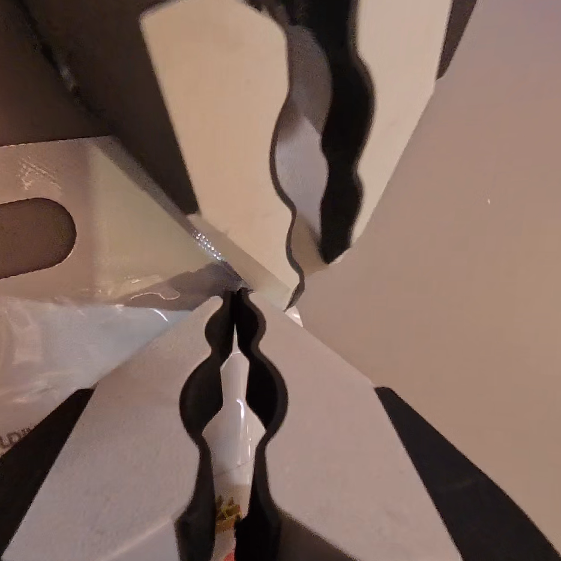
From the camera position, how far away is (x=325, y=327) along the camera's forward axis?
17.7 centimetres

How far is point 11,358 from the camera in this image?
124 mm

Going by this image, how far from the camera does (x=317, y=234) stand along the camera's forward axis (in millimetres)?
177

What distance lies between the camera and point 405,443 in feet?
0.269

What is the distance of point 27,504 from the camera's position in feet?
0.209

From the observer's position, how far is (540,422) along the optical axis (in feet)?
0.753

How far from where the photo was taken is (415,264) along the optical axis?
20.0 centimetres

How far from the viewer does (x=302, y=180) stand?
177mm
